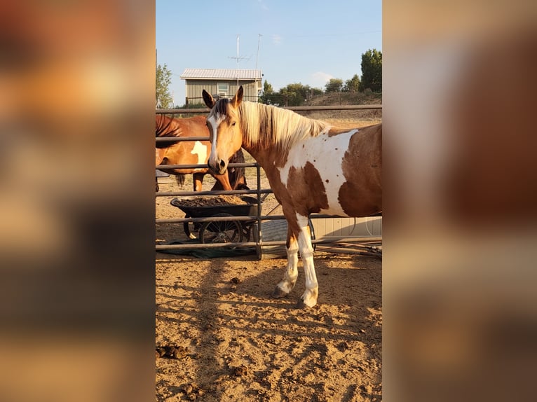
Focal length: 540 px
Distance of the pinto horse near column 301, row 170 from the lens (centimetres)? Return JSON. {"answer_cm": 454}
